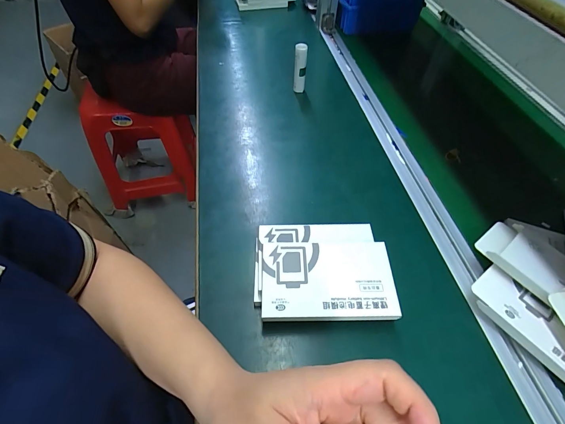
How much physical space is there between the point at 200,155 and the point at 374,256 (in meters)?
0.301

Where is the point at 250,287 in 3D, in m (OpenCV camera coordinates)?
(-0.037, 0.087, 0.342)

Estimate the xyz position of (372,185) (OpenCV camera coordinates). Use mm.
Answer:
(133, -40, 442)

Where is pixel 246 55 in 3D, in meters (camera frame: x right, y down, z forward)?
(-0.080, -0.345, 0.657)

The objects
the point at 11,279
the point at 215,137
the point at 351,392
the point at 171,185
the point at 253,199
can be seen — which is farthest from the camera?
the point at 171,185

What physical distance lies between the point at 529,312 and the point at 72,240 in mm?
449

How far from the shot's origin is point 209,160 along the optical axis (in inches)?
18.05

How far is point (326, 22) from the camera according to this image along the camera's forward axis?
27.86 inches

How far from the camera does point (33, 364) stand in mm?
174

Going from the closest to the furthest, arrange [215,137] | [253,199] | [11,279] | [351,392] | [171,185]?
[351,392] → [11,279] → [253,199] → [215,137] → [171,185]

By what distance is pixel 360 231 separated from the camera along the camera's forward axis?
348mm

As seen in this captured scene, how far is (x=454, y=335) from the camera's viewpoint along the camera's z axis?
0.312 metres

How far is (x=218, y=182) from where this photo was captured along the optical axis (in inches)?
17.11

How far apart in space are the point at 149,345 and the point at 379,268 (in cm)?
22.6

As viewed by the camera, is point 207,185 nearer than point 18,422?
No

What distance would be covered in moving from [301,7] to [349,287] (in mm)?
786

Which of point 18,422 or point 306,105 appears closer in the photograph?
point 18,422

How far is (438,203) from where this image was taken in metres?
0.431

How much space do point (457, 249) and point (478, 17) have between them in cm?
75.3

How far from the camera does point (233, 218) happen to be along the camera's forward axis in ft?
1.302

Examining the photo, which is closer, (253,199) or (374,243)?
(374,243)

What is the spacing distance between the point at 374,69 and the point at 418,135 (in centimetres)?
33.7

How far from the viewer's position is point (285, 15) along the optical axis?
0.795m
